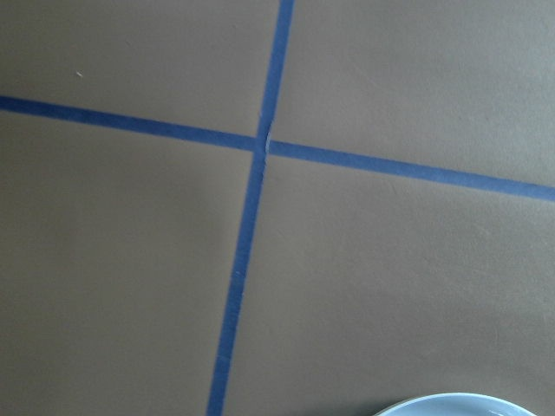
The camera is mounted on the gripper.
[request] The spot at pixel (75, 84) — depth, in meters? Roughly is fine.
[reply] 0.27 m
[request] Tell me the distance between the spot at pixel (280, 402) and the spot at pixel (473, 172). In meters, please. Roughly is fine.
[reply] 0.20 m
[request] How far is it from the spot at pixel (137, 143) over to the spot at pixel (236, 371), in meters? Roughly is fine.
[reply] 0.16 m
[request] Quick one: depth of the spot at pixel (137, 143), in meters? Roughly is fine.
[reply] 0.27 m
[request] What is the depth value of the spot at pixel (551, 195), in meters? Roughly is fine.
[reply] 0.28 m
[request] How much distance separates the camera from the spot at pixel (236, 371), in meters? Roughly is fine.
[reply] 0.26 m
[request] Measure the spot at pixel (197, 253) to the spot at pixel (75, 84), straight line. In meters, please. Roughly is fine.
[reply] 0.14 m
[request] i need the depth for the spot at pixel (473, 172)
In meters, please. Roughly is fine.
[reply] 0.28 m
